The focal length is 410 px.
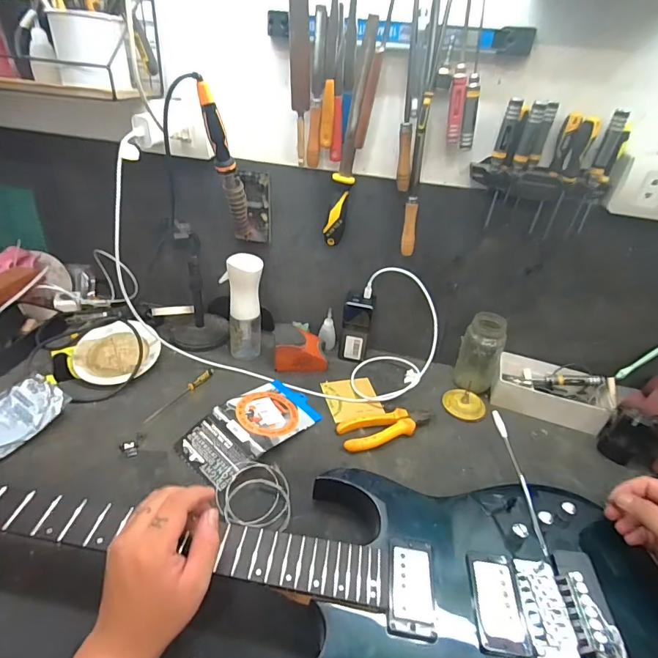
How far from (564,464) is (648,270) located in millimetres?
332

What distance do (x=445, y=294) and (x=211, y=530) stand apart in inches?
20.92

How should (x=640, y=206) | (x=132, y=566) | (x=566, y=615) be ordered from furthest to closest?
(x=640, y=206)
(x=566, y=615)
(x=132, y=566)

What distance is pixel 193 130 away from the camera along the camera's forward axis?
0.637 metres

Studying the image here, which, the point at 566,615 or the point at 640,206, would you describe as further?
the point at 640,206

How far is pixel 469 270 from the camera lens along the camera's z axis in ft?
2.304

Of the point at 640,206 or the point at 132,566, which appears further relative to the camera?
the point at 640,206

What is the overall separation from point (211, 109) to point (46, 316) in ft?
1.744

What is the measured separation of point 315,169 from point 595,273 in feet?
1.564

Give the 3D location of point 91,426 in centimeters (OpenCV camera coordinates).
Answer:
(-34.7, 14.2, 60.5)

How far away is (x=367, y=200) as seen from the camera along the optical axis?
2.214 ft

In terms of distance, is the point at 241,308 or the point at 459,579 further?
the point at 241,308

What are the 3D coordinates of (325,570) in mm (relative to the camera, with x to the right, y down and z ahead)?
(-3, 244, 418)

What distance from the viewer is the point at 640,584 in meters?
0.451

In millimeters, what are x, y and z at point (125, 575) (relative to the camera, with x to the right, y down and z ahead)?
(-169, 205, 344)

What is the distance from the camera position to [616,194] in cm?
56.6

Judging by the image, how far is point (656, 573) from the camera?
0.464 meters

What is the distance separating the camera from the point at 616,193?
56.5cm

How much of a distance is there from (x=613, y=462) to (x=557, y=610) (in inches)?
13.00

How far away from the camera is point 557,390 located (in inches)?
28.69

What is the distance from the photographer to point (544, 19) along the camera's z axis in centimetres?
51.5

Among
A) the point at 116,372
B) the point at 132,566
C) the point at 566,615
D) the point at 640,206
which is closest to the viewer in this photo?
the point at 132,566

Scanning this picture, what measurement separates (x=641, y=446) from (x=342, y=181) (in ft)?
1.995
